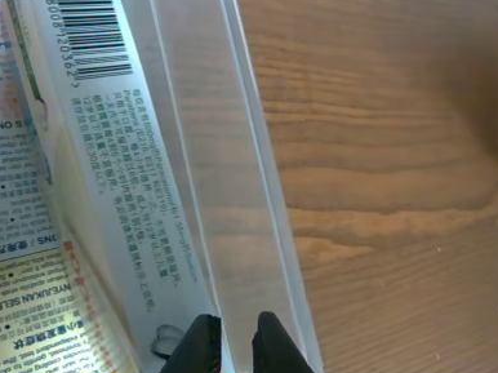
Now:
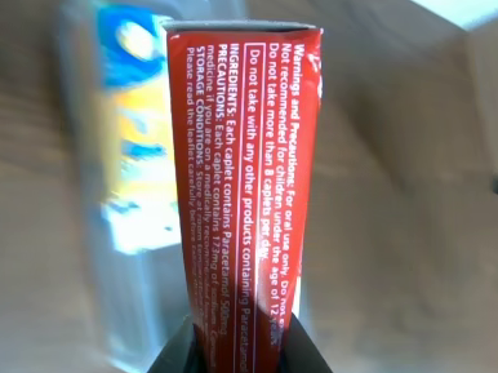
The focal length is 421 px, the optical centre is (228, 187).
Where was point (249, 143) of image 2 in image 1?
moved
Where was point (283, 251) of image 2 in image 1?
moved
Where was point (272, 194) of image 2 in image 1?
moved
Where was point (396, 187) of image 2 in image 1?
out of view
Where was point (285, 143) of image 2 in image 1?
moved
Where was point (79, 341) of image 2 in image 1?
out of view
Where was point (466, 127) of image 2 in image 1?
out of view
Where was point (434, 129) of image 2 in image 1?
out of view
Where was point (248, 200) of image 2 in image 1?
moved
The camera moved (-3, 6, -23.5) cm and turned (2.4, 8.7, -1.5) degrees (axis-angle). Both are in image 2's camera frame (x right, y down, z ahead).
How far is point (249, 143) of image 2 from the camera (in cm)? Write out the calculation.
Same point in image 1: it moved, so can't triangulate
Depth by eye ~ 6.2 cm
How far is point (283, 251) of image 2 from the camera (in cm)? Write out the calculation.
Same point in image 1: it moved, so can't triangulate
Depth by eye ~ 6.9 cm
